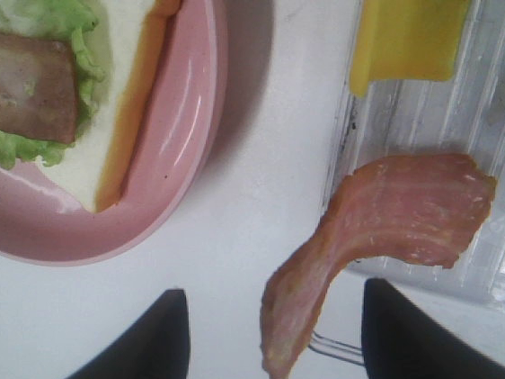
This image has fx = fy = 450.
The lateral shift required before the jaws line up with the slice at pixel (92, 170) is 77 mm to the left.
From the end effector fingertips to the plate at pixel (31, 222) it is 171 mm.
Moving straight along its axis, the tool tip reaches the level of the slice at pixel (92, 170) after 95 mm.
